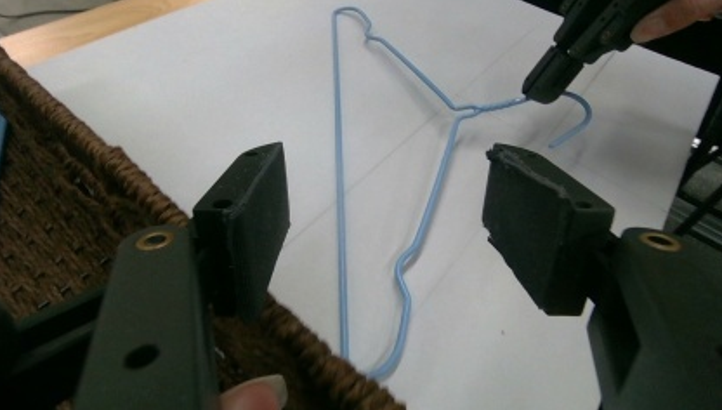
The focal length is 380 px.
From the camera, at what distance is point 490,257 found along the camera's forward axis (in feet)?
0.85

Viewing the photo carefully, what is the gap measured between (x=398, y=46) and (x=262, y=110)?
0.17 meters

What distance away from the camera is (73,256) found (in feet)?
0.74

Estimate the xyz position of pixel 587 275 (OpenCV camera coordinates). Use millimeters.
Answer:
(49, 15, 81)

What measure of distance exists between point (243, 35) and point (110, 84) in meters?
0.14

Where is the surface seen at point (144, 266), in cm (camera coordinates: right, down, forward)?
(-4.0, 1.1, 6.9)

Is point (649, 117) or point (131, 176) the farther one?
point (649, 117)

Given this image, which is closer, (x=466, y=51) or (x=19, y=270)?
(x=19, y=270)

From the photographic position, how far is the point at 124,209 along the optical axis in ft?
0.50

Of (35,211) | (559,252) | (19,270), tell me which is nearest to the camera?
(559,252)

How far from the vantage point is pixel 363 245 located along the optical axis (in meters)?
0.26

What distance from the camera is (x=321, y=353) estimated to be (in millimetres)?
98

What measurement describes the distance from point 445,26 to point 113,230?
0.40 meters

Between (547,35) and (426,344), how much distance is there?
0.41 m

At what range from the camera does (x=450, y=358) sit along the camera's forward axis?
0.708 feet

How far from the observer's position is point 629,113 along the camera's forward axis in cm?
37.0

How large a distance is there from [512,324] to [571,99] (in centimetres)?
26.0

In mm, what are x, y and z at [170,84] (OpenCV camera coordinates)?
(-170, -108, 335)

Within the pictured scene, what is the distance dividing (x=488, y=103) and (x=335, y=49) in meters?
0.17

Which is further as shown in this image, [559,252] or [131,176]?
[131,176]

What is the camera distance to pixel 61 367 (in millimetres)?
64

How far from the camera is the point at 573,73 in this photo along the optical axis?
285 mm

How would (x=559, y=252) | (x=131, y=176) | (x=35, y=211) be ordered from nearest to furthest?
(x=559, y=252) < (x=131, y=176) < (x=35, y=211)
